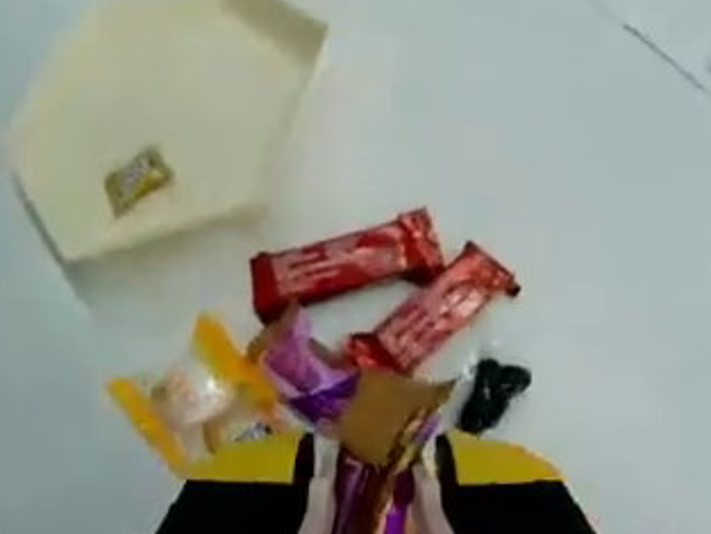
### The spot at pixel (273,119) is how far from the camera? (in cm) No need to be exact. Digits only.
27

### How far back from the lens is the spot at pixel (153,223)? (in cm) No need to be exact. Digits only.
25

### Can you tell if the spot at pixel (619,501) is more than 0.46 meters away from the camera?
No

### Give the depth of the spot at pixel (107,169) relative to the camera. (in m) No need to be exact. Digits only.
0.27

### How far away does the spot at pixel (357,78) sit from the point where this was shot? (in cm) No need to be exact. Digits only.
29

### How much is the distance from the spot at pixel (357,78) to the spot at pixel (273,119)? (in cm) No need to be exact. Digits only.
6

